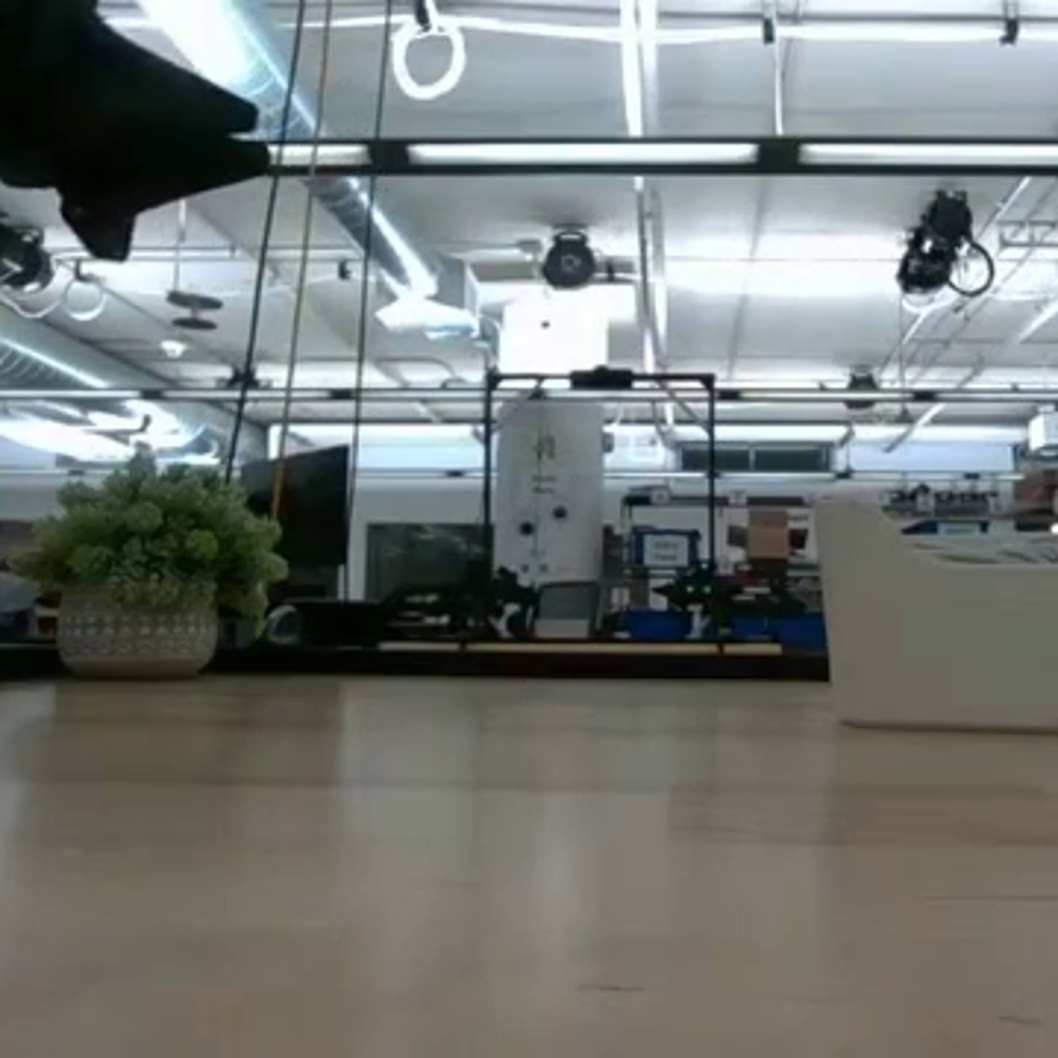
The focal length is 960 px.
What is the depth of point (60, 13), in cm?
35.7
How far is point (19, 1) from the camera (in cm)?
35.1
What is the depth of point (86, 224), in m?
0.45
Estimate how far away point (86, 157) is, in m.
0.42
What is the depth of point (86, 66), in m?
0.38
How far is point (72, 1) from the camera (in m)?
0.36
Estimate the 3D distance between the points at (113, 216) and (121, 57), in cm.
7.8
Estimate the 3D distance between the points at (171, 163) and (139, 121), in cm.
5.1
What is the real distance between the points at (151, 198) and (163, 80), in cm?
6.3
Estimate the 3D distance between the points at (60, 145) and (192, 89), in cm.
7.7
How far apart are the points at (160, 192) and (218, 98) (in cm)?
5.9
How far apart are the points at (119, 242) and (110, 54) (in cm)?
10.7
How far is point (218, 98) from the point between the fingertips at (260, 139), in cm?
2.6
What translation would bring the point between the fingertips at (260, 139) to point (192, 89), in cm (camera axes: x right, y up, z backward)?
-1.5, 0.8, 2.9
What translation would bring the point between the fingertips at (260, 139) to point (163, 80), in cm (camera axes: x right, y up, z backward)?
-2.4, 1.0, 3.4
